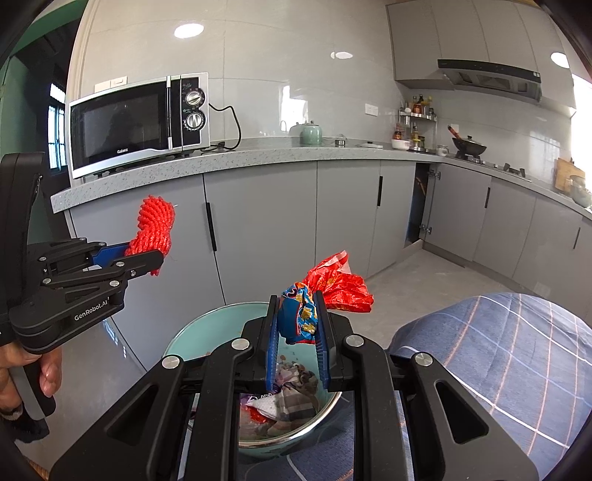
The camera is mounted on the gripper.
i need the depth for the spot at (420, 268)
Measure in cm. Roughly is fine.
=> 145 cm
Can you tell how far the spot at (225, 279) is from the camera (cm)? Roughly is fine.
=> 72 cm
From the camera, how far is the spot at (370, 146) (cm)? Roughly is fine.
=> 115 cm
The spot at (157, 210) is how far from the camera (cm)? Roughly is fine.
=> 21 cm
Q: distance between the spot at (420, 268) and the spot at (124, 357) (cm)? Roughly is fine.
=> 184 cm
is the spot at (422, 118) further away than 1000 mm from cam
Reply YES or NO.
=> YES
